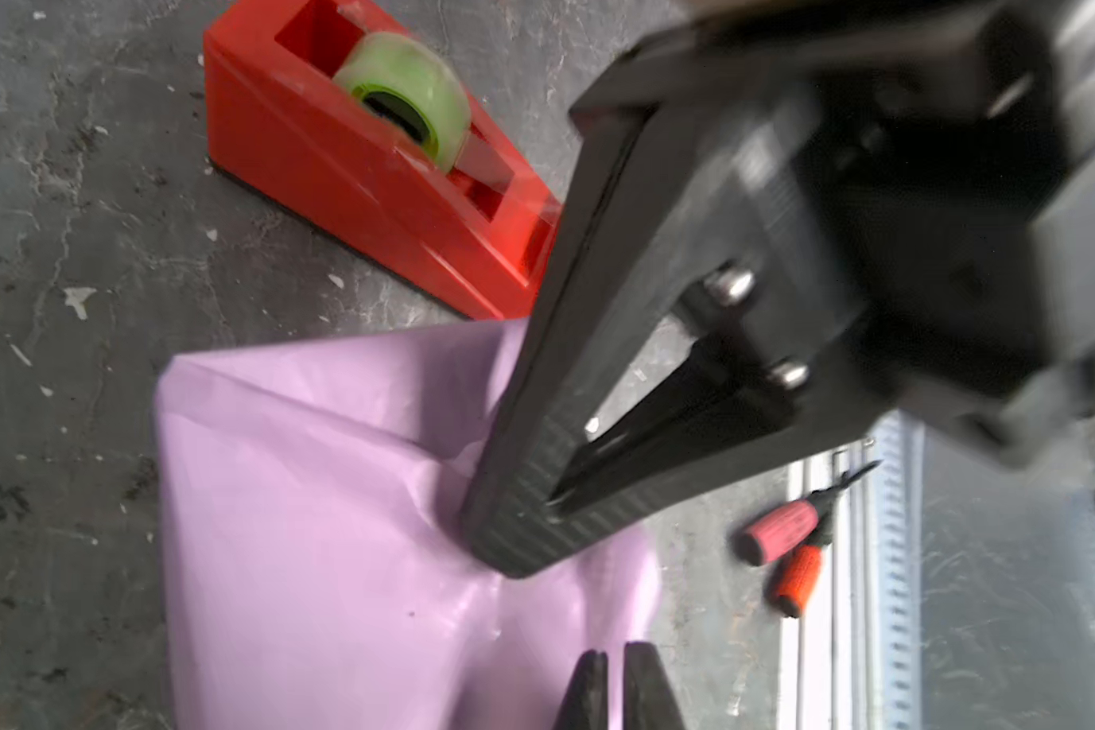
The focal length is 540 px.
**Question:** Teleop here, how wide is the pale green tape roll so I can set the jaws in meters?
**Answer:** about 0.027 metres

**Question:** Give me the direct distance from the pale green tape roll seen at (392, 72) to the lilac paper seen at (371, 669). Use meters.
**Answer:** about 0.178 metres

**Question:** I want the one farther from the camera, the pale green tape roll or the lilac paper.
**Answer:** the pale green tape roll

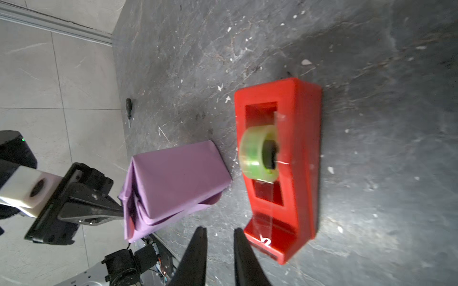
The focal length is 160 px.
**Question:** Teleop here, how wide is the green roll so I can set the jaws in meters?
**Answer:** about 0.030 metres

**Question:** Give me the direct distance from the red tape dispenser seen at (277, 107) to the purple paper seen at (177, 180). Use meters.
**Answer:** about 0.145 metres

**Question:** I want the one farther from the camera, the green roll or the purple paper.
**Answer:** the purple paper

